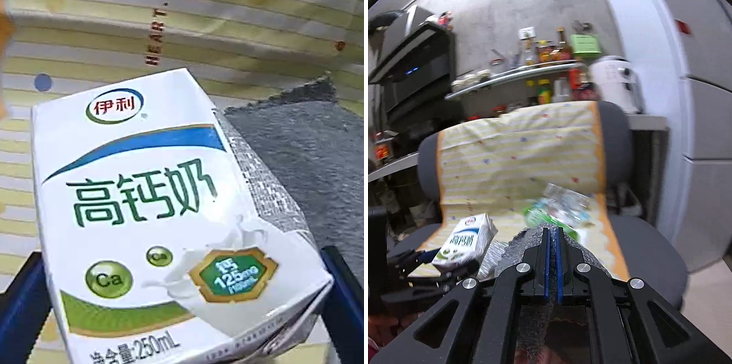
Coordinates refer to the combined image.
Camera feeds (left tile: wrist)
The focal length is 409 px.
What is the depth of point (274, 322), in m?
0.089
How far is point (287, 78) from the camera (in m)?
0.335
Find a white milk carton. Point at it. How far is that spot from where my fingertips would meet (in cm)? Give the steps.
Where the fingertips would meet: pixel (180, 260), depth ≈ 13.1 cm
White milk carton: pixel (163, 231), depth ≈ 10.8 cm
Forward = object depth − fingertip depth = 10.8 − 13.1 = -2.3 cm
Right of the fingertips ≈ -0.5 cm
Down from the fingertips ≈ -1.4 cm
Straight-line distance = √(forward² + right² + down²) = √((-2.3)² + (-0.5)² + (-1.4)²) = 2.7 cm
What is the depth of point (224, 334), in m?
0.085
